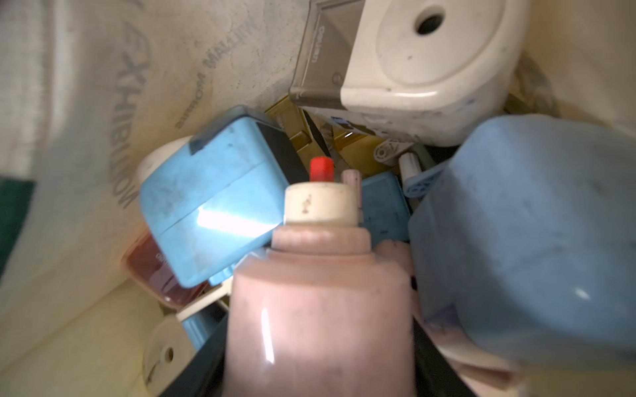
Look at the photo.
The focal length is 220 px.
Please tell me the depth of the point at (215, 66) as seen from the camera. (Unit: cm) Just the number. 12.3
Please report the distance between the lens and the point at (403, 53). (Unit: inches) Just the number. 3.2
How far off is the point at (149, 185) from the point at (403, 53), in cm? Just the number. 12.6
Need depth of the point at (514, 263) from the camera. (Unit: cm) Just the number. 6.3
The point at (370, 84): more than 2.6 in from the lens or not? Yes
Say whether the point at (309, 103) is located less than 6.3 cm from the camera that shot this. No
